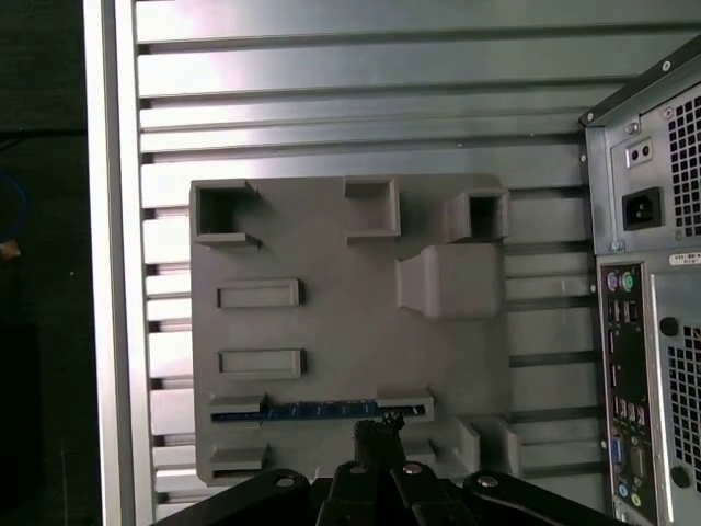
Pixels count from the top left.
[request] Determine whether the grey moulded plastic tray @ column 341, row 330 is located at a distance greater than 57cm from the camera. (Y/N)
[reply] N
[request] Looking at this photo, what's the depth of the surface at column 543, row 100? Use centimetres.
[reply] 31.2cm
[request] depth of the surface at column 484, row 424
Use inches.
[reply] 11.4in
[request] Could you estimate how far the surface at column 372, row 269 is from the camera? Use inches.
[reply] 11.8in
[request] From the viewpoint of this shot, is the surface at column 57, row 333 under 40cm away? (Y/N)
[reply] N
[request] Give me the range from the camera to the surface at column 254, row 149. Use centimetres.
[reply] 30.7cm
